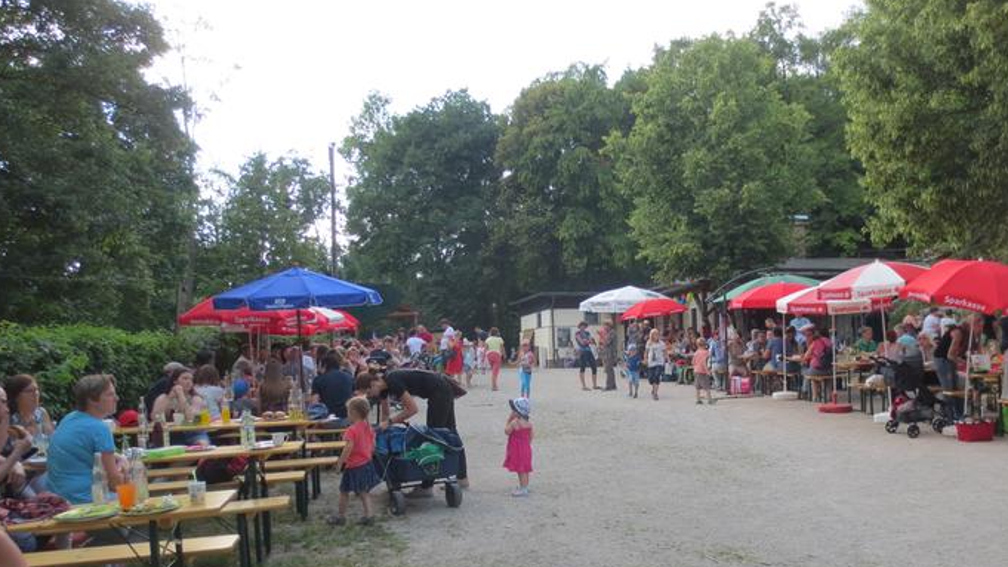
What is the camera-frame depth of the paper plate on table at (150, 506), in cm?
541.8
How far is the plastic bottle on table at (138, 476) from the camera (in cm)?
554.3
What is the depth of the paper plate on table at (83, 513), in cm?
530.5
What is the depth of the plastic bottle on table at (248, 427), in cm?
809.4
